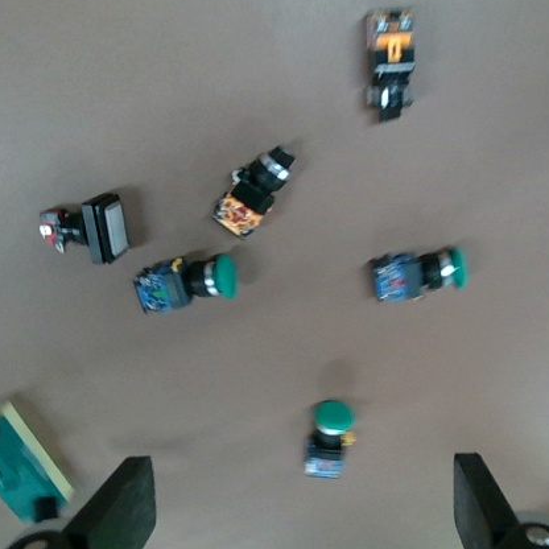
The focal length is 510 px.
How far to the side of the end effector does the load switch lie?
left: 290 mm
Distance the end effector must still advance to draw level with the load switch?
285 mm
